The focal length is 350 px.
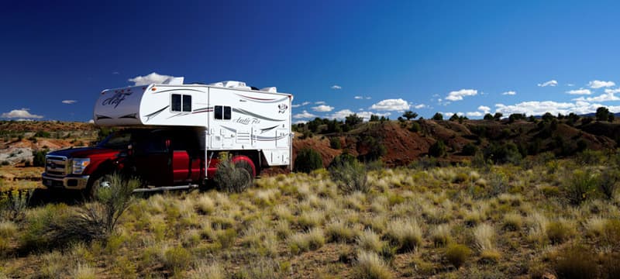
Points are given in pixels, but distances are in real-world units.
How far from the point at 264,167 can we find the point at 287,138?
4.52ft

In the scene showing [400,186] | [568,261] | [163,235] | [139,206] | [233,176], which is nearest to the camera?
[568,261]

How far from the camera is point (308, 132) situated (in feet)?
126

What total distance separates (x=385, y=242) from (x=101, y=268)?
4511 millimetres

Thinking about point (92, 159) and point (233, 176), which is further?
point (233, 176)

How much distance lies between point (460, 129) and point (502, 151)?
56.1 feet

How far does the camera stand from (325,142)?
33562 mm

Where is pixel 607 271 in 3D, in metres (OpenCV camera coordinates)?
(3.66, 1.62, 4.35)

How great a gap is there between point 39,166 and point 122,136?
16143 mm

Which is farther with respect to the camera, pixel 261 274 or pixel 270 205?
pixel 270 205

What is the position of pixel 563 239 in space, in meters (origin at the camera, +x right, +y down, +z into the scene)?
(4.30, 1.69, 6.03)

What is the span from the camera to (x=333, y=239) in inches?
261

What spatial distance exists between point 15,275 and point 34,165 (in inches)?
852

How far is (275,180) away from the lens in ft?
47.6

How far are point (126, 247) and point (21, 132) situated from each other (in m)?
52.5

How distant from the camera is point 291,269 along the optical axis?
5.13 m

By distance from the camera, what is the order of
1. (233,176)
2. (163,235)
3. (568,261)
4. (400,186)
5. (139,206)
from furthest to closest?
(400,186)
(233,176)
(139,206)
(163,235)
(568,261)

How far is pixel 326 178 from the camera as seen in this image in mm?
15289

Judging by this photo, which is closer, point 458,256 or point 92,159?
point 458,256

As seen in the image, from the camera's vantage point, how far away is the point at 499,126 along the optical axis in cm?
4331

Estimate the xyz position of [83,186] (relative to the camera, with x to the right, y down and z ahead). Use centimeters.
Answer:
(-593, 123, 927)

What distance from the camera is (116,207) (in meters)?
6.89

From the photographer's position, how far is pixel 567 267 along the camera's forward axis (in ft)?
14.5
